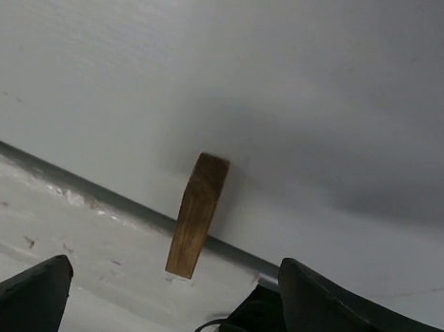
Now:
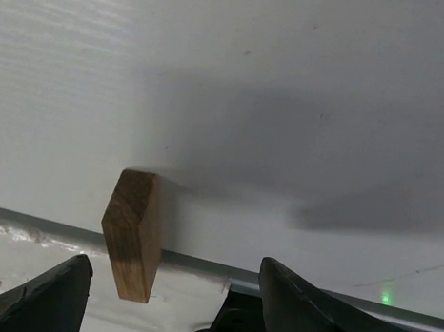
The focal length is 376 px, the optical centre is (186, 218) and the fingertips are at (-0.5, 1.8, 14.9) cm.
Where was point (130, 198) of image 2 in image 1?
[208, 177]
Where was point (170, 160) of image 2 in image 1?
[248, 151]
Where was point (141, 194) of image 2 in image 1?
[218, 175]
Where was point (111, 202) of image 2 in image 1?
[192, 178]
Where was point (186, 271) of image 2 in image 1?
[223, 259]
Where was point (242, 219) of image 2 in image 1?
[292, 216]
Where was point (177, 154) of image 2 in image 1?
[257, 147]
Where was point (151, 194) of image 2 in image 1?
[225, 177]
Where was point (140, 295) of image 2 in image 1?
[188, 270]
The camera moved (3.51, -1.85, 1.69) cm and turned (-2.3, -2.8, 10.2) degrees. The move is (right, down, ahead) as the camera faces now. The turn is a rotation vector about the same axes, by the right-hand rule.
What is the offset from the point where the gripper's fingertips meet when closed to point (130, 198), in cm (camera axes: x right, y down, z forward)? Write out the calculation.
Match in image 1: (208, 177)
Lens distortion: small
Without the rotation = (208, 177) rotated by (2.3, 2.8, -10.2) degrees = (218, 157)
Parallax in x = 218 - 130 = 88 px
Pixels from centre = 218 - 186 = 32 px
Depth = (focal length × move right - pixels from centre × move ahead) / parallax = (376 × 3.51 - 32 × 1.69) / 88 = (1319.76 - 54.08) / 88 = 1265.68 / 88 = 14.4 cm
Right of the camera = (x - centre x) × depth / focal length = (130 - 186) × 14.4 / 376 = -2.1 cm
Down from the camera = (y - centre y) × depth / focal length = (198 - 218) × 14.4 / 376 = -0.8 cm
From the fingertips = (right, down, depth) - fingertips = (-2.1, -0.8, 14.4) - (-0.5, 1.8, 14.9) = (-1.6, -2.6, -0.5) cm
Is that point where the fingertips would close? no
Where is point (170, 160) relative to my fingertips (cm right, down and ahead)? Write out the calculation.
Match in image 1: (248, 151)
Lens distortion: small
Without the rotation = (248, 151) rotated by (2.3, 2.8, -10.2) degrees = (253, 123)
Parallax in x = 253 - 170 = 83 px
Pixels from centre = 253 - 186 = 67 px
Depth = (focal length × move right - pixels from centre × move ahead) / parallax = (376 × 3.51 - 67 × 1.69) / 83 = (1319.76 - 113.23) / 83 = 1206.53 / 83 = 14.5 cm
Right of the camera = (x - centre x) × depth / focal length = (170 - 186) × 14.5 / 376 = -0.6 cm
Down from the camera = (y - centre y) × depth / focal length = (160 - 218) × 14.5 / 376 = -2.2 cm
From the fingertips = (right, down, depth) - fingertips = (-0.6, -2.2, 14.5) - (-0.5, 1.8, 14.9) = (-0.1, -4.0, -0.4) cm
Is that point where the fingertips would close? no
